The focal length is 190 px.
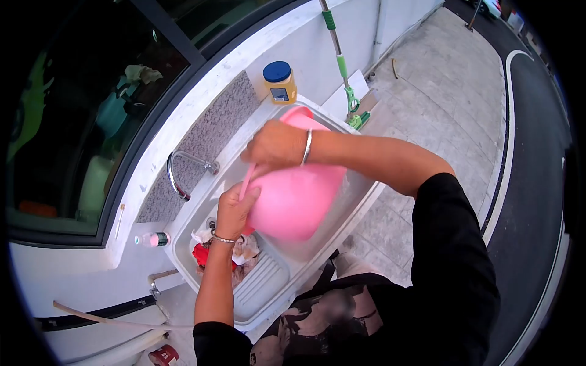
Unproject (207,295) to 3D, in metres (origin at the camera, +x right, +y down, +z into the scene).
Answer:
(-0.158, 0.194, 0.286)

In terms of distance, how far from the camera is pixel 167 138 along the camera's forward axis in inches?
19.48

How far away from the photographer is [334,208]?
0.720 meters

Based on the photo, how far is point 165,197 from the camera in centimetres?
53.2

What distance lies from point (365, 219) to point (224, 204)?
1.228 m

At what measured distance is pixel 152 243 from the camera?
55.8 cm

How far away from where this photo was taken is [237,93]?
0.515 metres

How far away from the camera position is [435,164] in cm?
21.1

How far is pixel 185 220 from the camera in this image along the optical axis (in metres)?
0.663

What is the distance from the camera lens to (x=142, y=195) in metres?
0.485

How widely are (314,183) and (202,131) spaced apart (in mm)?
376

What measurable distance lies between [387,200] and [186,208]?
1397 millimetres

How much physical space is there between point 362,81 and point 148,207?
152.6cm

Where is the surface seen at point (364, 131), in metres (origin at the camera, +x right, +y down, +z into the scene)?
(0.540, -0.447, 1.276)

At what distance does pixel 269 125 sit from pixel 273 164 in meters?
0.064

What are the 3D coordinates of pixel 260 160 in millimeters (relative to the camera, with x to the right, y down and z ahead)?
(-48, -46, 279)

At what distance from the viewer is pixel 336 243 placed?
1.811 ft

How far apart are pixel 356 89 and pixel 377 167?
1260mm

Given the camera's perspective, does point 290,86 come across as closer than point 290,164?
No
